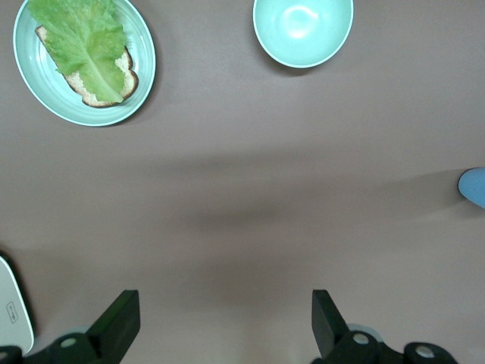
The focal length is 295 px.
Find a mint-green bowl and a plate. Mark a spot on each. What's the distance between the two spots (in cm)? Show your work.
Mint-green bowl: at (303, 30), depth: about 43.4 cm
Plate: at (144, 53), depth: about 43.7 cm
Gap across the image: about 24.0 cm
Depth gap = 43.7 - 43.4 = 0.3 cm
Total distance = sqrt(gap across the image^2 + depth gap^2) = sqrt(24.0^2 + 0.3^2) = 24.0 cm
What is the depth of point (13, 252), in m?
0.529
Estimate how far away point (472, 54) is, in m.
0.461
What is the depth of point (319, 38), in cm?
42.9
